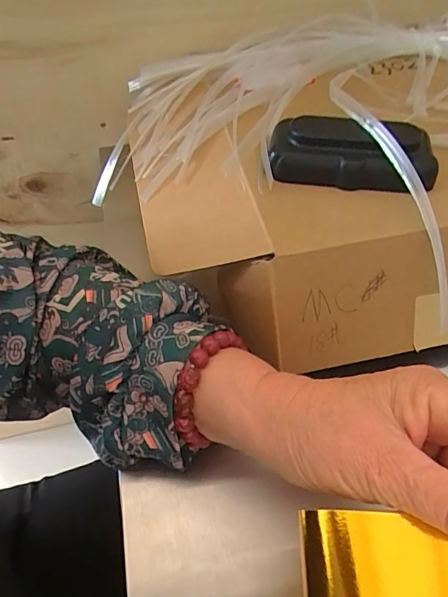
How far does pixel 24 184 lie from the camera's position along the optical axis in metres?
0.492

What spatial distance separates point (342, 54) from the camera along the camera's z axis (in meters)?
0.386

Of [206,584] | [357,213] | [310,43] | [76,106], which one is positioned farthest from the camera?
[76,106]

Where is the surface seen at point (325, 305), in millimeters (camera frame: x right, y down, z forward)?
(63, 4, 288)

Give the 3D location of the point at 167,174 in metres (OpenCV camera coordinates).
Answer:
(-0.043, -0.093, 0.347)

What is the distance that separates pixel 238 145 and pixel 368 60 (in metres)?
0.164

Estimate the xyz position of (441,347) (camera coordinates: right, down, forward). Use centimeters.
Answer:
(15.0, 3.4, 31.6)

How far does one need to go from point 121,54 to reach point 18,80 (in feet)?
0.298

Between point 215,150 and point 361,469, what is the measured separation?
0.238 meters

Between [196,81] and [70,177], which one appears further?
[70,177]

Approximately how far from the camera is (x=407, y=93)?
1.157 ft

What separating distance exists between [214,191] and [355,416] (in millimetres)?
176

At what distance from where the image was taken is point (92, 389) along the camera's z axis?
0.849 ft

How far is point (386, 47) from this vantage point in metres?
0.397

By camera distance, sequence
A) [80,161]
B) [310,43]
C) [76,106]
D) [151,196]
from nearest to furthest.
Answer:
[151,196]
[310,43]
[76,106]
[80,161]

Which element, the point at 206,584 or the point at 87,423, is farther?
the point at 87,423

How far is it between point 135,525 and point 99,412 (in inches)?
2.70

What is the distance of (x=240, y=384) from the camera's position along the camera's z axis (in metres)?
0.231

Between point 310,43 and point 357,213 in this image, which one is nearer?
point 357,213

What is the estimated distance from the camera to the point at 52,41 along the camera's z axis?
38.4cm

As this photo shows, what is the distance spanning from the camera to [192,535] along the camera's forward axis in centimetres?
26.4

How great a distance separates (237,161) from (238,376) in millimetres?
155

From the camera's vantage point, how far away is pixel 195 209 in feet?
1.022
